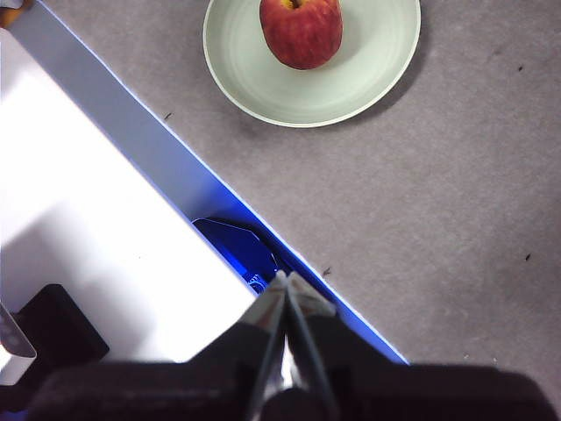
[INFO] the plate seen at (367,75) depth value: 36.8cm
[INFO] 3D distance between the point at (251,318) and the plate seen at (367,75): 32.0cm
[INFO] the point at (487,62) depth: 35.8cm
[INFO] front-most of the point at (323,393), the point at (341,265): the point at (323,393)
